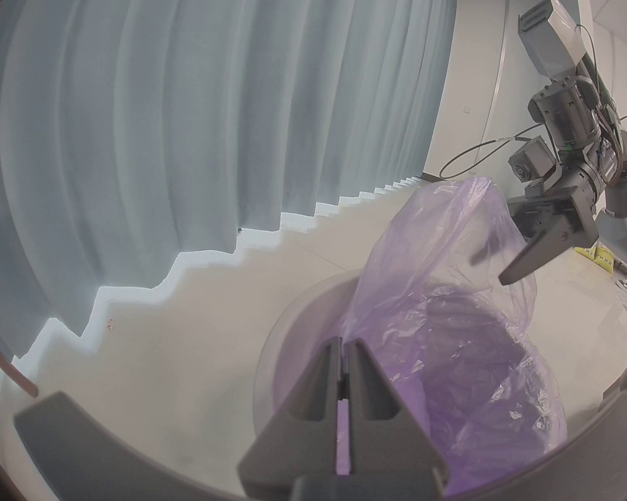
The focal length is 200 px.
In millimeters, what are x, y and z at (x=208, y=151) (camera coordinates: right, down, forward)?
(-236, -214, 400)

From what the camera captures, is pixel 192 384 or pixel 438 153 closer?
pixel 192 384

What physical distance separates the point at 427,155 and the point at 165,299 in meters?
2.717

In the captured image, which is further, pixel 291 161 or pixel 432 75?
pixel 432 75

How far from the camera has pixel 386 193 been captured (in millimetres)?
1387

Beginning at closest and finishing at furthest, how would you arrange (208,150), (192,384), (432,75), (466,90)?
(192,384)
(208,150)
(432,75)
(466,90)

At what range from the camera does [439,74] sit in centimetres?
132.9

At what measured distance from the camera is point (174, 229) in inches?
19.04

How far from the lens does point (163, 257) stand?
43.5cm

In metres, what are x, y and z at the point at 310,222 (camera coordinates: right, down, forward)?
(-0.011, -0.113, 0.832)

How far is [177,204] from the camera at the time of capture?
0.454 m

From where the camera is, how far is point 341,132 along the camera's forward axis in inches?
29.95

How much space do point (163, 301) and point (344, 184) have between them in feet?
2.855

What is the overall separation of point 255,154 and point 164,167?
0.242 metres

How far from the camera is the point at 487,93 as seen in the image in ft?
4.490

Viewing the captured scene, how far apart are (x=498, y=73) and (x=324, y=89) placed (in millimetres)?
2475

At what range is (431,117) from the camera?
1622 mm

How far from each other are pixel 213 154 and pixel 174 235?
0.235 m

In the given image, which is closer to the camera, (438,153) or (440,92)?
(440,92)

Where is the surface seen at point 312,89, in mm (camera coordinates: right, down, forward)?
(-16, -513, 544)

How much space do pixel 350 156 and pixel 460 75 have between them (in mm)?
2152

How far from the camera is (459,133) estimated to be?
5.818 feet

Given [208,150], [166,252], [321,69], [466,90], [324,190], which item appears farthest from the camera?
[466,90]
